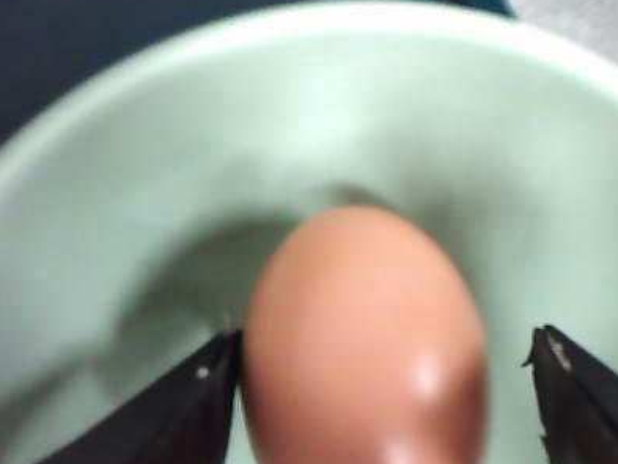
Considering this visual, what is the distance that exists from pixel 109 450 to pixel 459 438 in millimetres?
50

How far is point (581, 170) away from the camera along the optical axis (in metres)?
0.12

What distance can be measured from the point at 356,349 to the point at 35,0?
10.6 centimetres

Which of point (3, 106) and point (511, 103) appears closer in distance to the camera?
point (511, 103)

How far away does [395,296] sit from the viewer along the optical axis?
0.11 metres

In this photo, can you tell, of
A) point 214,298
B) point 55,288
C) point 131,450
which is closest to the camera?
point 131,450

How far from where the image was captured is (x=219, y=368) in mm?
114

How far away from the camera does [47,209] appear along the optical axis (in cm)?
10.5

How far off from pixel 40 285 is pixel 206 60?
40 mm

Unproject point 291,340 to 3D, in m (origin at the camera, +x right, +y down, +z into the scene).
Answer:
(-0.002, 0.016, 0.111)

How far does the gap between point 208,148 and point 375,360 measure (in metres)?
0.04

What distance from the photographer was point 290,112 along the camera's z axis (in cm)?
12.1

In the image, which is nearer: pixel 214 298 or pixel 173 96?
pixel 173 96

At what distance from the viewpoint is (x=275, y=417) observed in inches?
4.38

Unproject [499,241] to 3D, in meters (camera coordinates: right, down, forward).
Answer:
(0.039, 0.002, 0.144)

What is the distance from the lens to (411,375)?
0.11 meters

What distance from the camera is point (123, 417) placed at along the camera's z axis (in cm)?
9.9

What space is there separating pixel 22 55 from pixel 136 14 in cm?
2.5

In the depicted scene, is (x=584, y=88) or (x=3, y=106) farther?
(x=3, y=106)

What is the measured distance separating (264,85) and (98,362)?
0.175 ft

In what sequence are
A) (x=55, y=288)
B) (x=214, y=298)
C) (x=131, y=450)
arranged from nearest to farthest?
(x=131, y=450), (x=55, y=288), (x=214, y=298)

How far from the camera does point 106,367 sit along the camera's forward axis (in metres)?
0.13

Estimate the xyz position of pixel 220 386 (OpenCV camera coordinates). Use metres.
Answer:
(-0.013, 0.023, 0.114)
